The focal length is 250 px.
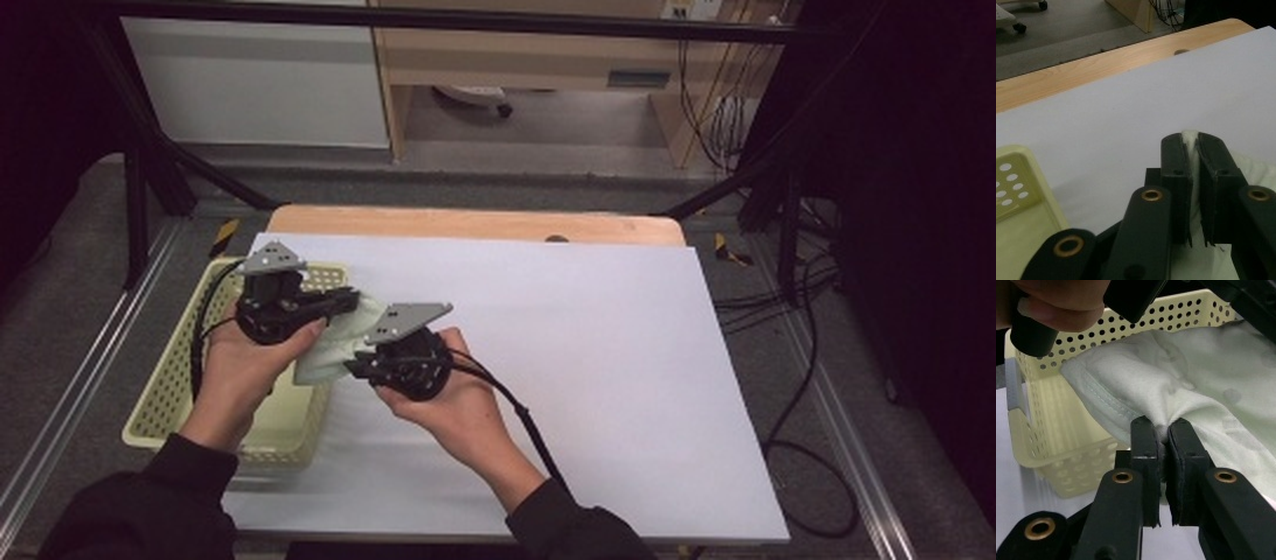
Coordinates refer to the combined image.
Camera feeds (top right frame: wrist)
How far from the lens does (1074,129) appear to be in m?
0.350

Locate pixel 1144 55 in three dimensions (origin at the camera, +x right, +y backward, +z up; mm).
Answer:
(18, -504, 168)

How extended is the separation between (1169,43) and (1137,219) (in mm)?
531

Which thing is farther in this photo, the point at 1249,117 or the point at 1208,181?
the point at 1249,117

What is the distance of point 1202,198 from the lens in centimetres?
8.8

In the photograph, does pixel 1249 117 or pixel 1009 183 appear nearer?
pixel 1009 183

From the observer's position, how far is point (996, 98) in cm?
40.9

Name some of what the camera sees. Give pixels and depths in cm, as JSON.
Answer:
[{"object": "cloth", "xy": [1191, 153], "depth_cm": 9.5}]

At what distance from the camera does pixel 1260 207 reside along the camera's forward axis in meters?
0.063

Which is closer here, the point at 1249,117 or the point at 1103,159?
the point at 1103,159

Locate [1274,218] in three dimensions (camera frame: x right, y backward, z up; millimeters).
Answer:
(34, -58, -19)

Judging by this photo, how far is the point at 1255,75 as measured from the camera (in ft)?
1.472

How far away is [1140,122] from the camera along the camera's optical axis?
0.363m

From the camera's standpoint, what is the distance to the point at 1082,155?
32.4cm

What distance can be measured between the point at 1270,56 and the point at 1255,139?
0.808 ft

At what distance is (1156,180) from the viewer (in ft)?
0.286

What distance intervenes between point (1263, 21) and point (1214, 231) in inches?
51.85

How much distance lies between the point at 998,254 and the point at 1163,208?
0.243 m
